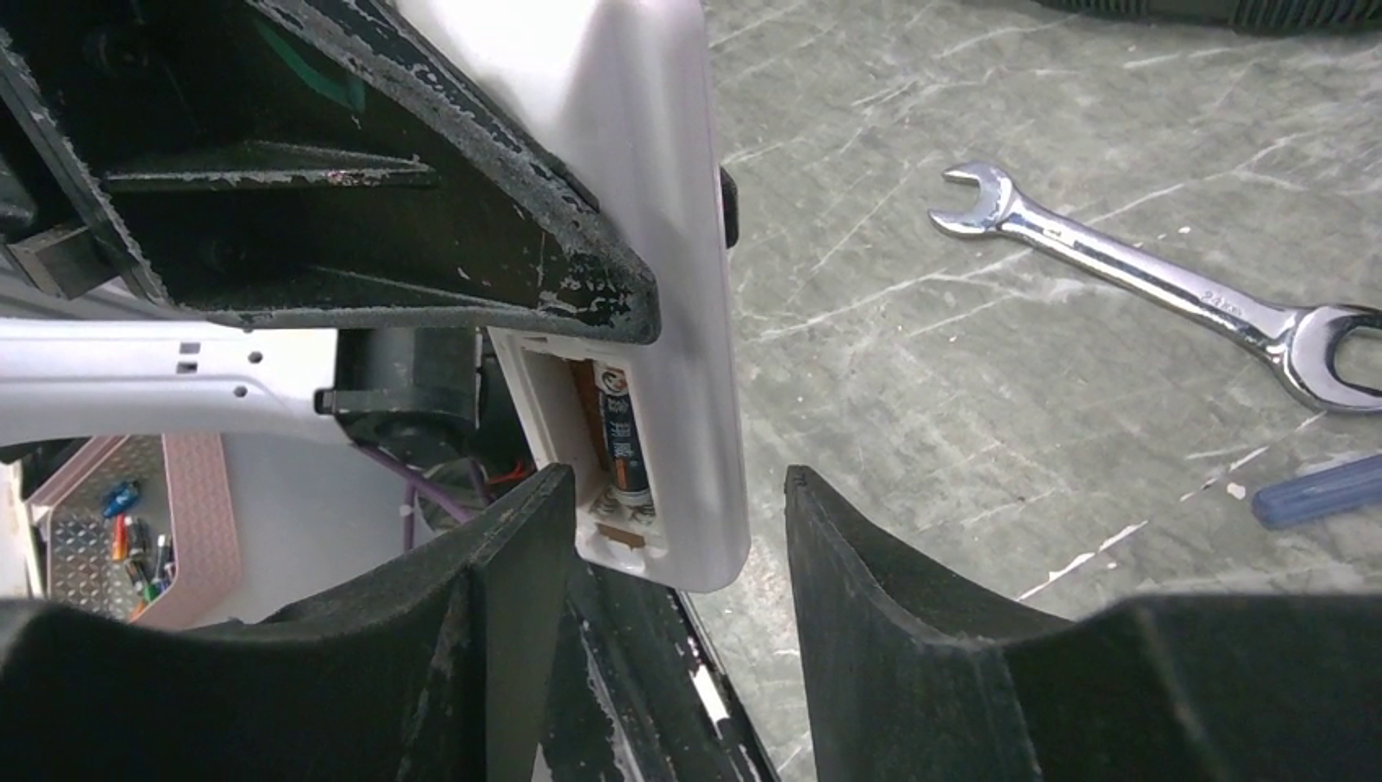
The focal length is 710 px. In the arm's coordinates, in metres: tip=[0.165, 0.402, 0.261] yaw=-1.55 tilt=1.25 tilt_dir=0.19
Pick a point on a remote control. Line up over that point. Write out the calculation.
Remote control: pixel (646, 180)
Spot straight below the gripper: (676, 476)
Gap right in the image ≈ 0.028 m (as if seen from straight overhead; perspective puts the point's pixel left of the landing spot)
Gap up in the image ≈ 0.028 m
Image right, in the arm's axes = (cos(yaw), sin(yaw)) = (cos(-1.55), sin(-1.55)) = (0.021, -1.000)
Image up, in the arm's axes = (-sin(yaw), cos(yaw)) = (1.000, 0.021)
Move = gap right * image right + gap up * image up = 0.028 * (0.021, -1.000) + 0.028 * (1.000, 0.021) = (0.029, -0.027) m
Goal = tip + move = (0.165, 0.402) + (0.029, -0.027) = (0.194, 0.375) m
Distance to move = sqrt(0.029^2 + (-0.027)^2) = 0.040 m
Lined up to begin with (within 0.02 m)? 0.040 >= 0.02, so no
